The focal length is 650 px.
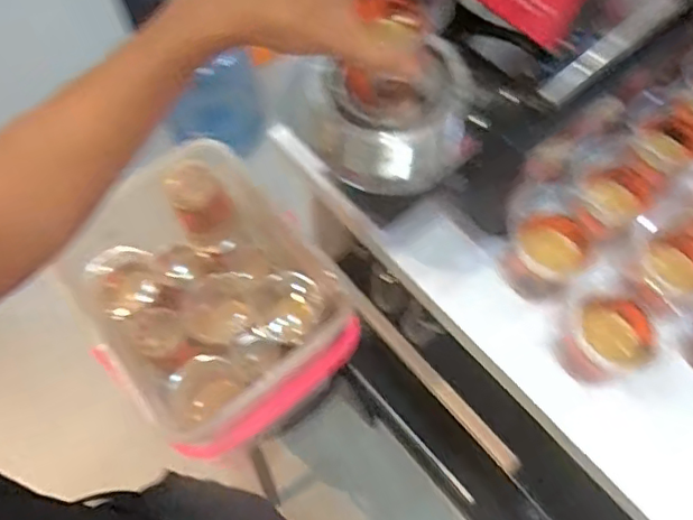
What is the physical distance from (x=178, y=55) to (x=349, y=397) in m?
1.140

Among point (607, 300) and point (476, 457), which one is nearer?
point (607, 300)

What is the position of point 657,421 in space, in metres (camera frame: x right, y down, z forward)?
(0.316, 0.165, 0.662)

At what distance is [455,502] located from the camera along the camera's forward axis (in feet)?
4.352

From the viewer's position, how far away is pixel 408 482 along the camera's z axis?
4.532 ft

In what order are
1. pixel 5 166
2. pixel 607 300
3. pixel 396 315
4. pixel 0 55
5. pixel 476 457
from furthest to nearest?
pixel 0 55 > pixel 476 457 > pixel 396 315 > pixel 607 300 > pixel 5 166

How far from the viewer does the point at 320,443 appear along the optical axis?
144.8 cm

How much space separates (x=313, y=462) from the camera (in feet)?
4.724

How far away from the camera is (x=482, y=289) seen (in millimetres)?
690

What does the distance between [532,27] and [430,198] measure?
22.3 centimetres

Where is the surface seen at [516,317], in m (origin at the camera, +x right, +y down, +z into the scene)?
(0.178, 0.060, 0.683)

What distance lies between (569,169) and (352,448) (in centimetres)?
95.4

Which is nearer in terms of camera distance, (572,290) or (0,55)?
(572,290)

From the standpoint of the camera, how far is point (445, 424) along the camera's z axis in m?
1.360

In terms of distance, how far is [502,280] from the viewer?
27.26 inches

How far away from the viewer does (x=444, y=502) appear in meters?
1.339

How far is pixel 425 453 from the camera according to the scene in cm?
137.5

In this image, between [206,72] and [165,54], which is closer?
[165,54]

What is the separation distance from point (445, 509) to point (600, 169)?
0.908 meters

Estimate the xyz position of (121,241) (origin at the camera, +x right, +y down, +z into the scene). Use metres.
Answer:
(-0.298, -0.025, 0.863)

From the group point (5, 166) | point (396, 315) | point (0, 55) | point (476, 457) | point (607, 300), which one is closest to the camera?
point (5, 166)

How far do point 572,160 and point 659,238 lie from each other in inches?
4.45
